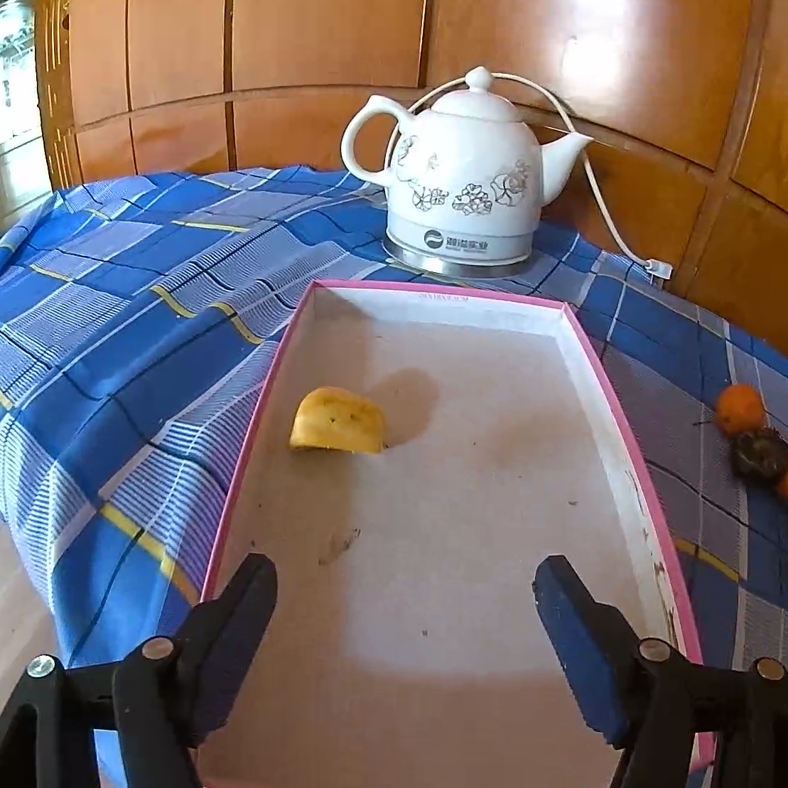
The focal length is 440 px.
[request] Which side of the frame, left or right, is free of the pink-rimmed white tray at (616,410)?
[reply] Left.
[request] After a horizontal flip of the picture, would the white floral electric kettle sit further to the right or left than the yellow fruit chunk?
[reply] Left.
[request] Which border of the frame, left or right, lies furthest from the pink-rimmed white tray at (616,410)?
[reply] Left.
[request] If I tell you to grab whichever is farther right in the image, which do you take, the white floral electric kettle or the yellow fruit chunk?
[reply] The white floral electric kettle.
